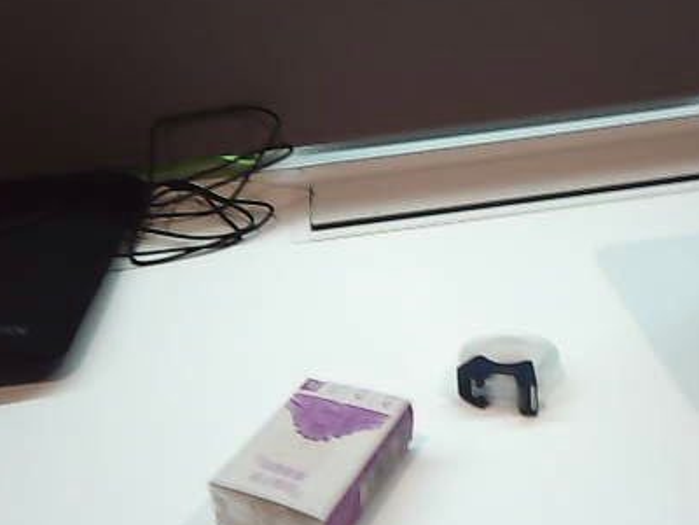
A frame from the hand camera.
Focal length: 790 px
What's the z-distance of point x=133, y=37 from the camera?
The depth is 63.5 centimeters.
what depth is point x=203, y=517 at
Its depth is about 33.1 centimeters.
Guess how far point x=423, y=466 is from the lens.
33.8 centimeters, roughly.
